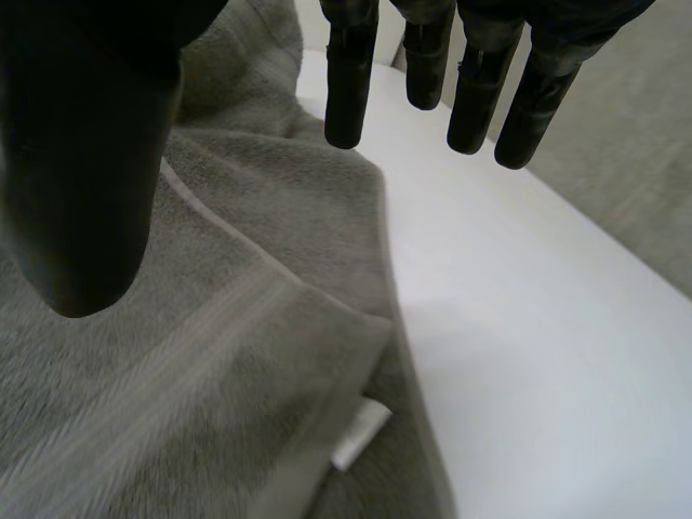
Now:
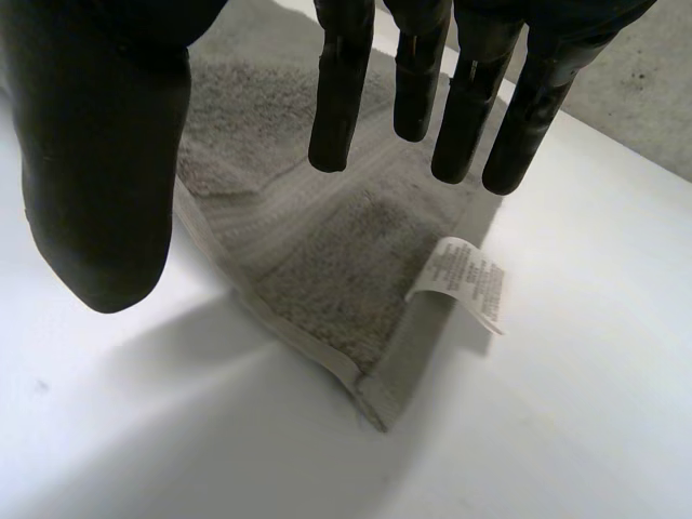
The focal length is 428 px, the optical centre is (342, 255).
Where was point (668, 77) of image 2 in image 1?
out of view
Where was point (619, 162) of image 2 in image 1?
out of view
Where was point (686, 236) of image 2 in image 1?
out of view
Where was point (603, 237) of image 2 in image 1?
out of view
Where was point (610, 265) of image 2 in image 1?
out of view
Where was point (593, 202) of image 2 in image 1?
out of view
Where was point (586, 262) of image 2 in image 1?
out of view
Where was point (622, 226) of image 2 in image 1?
out of view
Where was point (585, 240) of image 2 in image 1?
out of view
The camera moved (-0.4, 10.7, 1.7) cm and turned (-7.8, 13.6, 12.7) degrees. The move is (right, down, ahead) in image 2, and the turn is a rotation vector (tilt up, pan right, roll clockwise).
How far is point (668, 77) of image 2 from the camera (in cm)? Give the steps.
Same point in image 1: out of view, so can't triangulate
Estimated depth ≈ 51.7 cm
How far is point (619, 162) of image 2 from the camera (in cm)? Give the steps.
Same point in image 1: out of view, so can't triangulate
Estimated depth ≈ 51.4 cm
